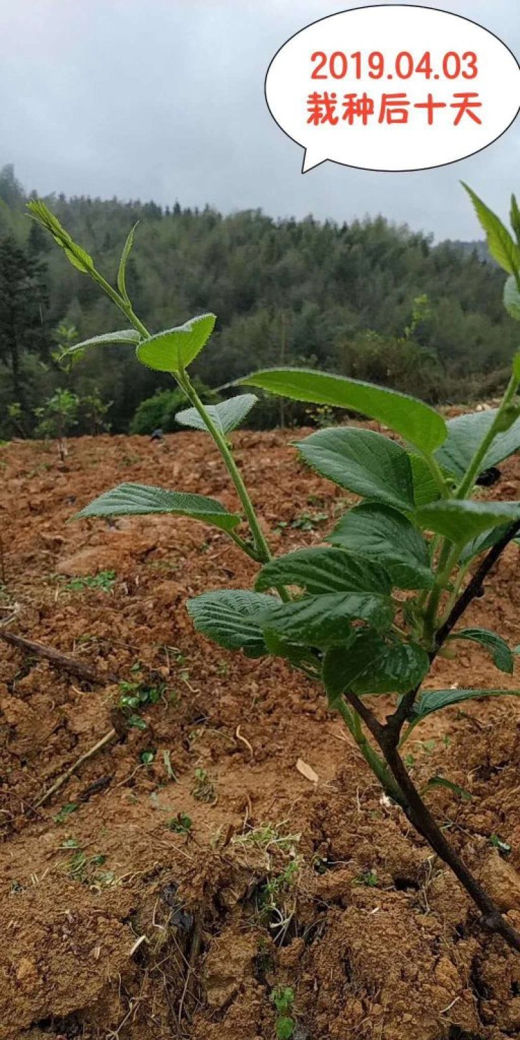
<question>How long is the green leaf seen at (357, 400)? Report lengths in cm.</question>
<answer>About 9.4 centimetres</answer>
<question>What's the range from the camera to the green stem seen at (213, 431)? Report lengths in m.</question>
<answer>About 0.497 metres</answer>
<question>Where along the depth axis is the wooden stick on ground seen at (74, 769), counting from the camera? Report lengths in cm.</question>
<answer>About 91.7 centimetres</answer>
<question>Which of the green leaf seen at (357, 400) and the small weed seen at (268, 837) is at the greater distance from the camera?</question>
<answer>The small weed</answer>
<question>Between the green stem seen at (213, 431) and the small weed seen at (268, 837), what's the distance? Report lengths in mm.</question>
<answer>About 453 millimetres</answer>
